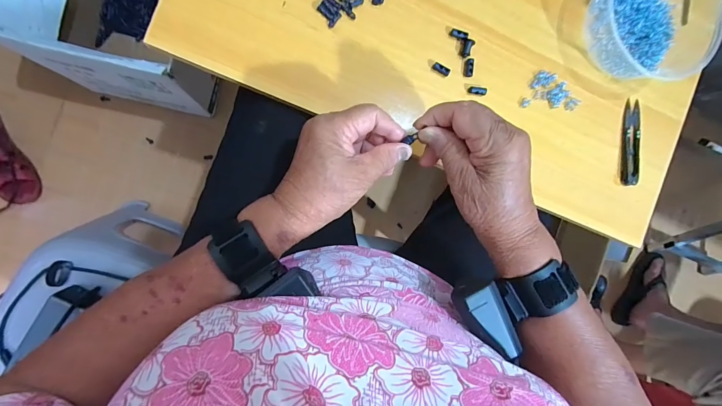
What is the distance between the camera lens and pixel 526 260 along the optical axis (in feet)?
0.848

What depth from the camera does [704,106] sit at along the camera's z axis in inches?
36.19

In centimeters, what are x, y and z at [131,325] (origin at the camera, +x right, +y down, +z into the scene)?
(-15.6, 8.3, 22.6)

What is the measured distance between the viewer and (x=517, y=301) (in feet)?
0.892

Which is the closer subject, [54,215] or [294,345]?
[294,345]

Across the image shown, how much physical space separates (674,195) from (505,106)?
1068 millimetres

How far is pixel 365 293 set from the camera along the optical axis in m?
0.280

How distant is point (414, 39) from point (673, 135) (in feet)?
1.152

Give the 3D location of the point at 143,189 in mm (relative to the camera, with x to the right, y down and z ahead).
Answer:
(-509, -32, 777)

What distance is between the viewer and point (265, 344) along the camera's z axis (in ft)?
0.616

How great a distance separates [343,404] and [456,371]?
0.073m

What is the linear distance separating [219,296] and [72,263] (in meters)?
0.383

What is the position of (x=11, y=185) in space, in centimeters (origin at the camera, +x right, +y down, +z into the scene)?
(-73.8, -3.6, 70.2)

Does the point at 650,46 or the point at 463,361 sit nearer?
the point at 463,361

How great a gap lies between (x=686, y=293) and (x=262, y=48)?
4.874 ft

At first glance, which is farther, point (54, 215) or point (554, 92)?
point (54, 215)

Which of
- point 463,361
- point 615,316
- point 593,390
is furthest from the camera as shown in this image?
point 615,316

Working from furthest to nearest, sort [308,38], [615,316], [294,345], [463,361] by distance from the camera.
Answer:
[615,316], [308,38], [463,361], [294,345]

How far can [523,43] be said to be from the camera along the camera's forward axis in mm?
373

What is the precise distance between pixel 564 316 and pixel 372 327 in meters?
0.155

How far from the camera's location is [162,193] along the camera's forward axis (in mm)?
789

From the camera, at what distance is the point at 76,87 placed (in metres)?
0.748

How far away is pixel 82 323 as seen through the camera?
0.227 metres
